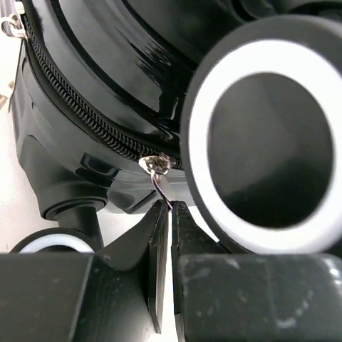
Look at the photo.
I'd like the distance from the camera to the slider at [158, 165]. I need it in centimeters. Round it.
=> 14 centimeters
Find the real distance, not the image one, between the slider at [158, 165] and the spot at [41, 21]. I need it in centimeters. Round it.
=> 8 centimeters
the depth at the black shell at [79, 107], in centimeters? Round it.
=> 13 centimeters
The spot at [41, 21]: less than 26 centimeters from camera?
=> Yes
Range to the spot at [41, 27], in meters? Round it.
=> 0.12 meters
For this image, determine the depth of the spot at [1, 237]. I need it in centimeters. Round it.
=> 18 centimeters
